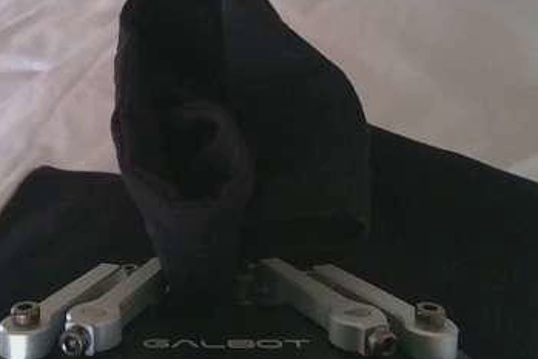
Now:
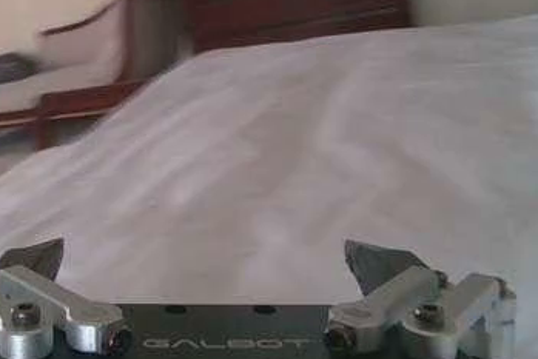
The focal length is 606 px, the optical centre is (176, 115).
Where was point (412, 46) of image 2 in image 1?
out of view
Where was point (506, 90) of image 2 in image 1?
out of view
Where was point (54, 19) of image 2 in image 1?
out of view
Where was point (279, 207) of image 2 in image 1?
out of view
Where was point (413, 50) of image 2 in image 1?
out of view
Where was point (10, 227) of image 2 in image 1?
out of view
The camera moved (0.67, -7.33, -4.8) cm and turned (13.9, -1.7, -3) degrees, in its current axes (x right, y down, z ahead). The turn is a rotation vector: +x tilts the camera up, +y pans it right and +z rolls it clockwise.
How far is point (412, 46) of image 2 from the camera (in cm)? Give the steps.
Same point in image 1: out of view, so can't triangulate
Depth: about 115.9 cm
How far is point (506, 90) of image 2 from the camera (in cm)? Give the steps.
Same point in image 1: out of view, so can't triangulate
Depth: about 80.2 cm
